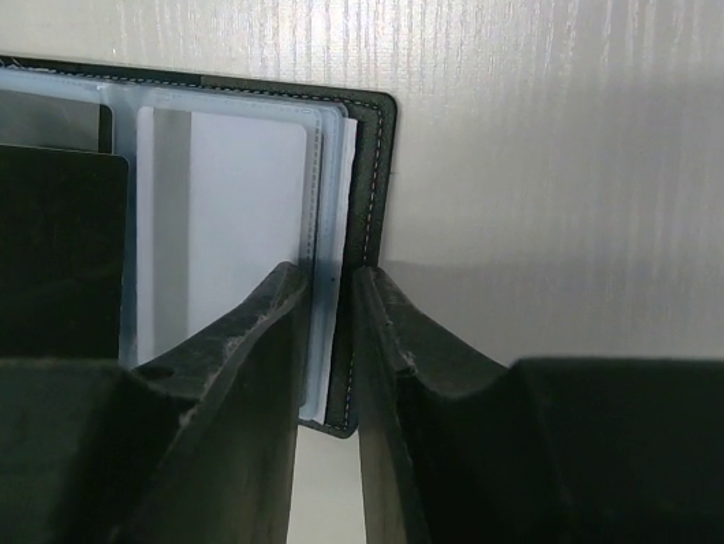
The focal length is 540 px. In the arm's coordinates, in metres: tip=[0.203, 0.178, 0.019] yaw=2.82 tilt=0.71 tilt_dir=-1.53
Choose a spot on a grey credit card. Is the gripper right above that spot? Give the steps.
Grey credit card: pixel (8, 116)
Spot straight below the gripper: (332, 275)
Offset right in the picture ~ -0.107 m
Offset up in the picture ~ 0.042 m
Picture right, in the arm's axes = (cos(yaw), sin(yaw)) = (cos(2.82), sin(2.82)) = (-0.949, 0.316)
Picture up, in the arm's axes = (-sin(yaw), cos(yaw)) = (-0.316, -0.949)
Move = offset right * picture right + offset up * picture up = -0.107 * (-0.949, 0.316) + 0.042 * (-0.316, -0.949) = (0.088, -0.074) m
Target = tip + move = (0.203, 0.178) + (0.088, -0.074) = (0.291, 0.104) m
Length of the move = sqrt(0.088**2 + (-0.074)**2) = 0.115 m
Lined up (within 0.02 m)? 0.115 >= 0.02, so no
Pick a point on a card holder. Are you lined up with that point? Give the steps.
Card holder: pixel (109, 85)
Spot straight below the gripper: (332, 275)
Offset right in the picture ~ -0.069 m
Offset up in the picture ~ 0.052 m
Picture right, in the arm's axes = (cos(yaw), sin(yaw)) = (cos(2.82), sin(2.82)) = (-0.949, 0.316)
Picture up, in the arm's axes = (-sin(yaw), cos(yaw)) = (-0.316, -0.949)
Move = offset right * picture right + offset up * picture up = -0.069 * (-0.949, 0.316) + 0.052 * (-0.316, -0.949) = (0.049, -0.071) m
Target = tip + move = (0.203, 0.178) + (0.049, -0.071) = (0.252, 0.107) m
Length of the move = sqrt(0.049**2 + (-0.071)**2) = 0.086 m
Lined up (within 0.02 m)? 0.086 >= 0.02, so no
